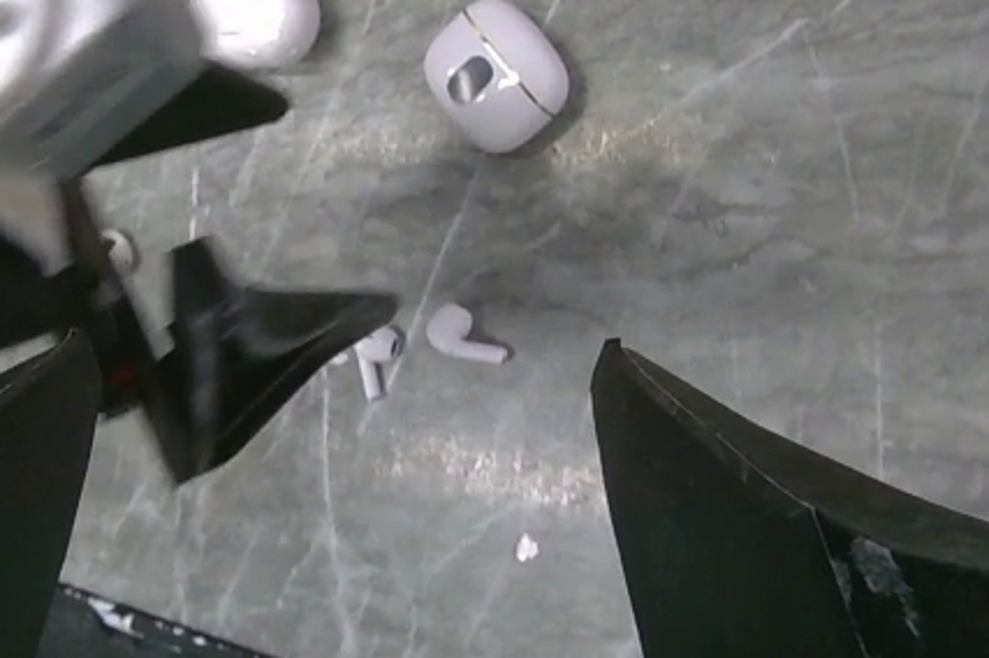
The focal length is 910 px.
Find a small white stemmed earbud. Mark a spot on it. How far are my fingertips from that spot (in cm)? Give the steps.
Where the fingertips would meet: at (340, 363), depth ≈ 14.9 cm
Small white stemmed earbud: at (452, 323), depth ≈ 34.8 cm
Forward = object depth - fingertip depth = 34.8 - 14.9 = 19.9 cm
Right of the fingertips ≈ 3.5 cm
Down from the fingertips ≈ 0.9 cm
Distance = sqrt(forward^2 + right^2 + down^2) = sqrt(19.9^2 + 3.5^2 + 0.9^2) = 20.2 cm
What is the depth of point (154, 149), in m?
0.30
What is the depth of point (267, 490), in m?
0.40
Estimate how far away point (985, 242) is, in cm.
27.1
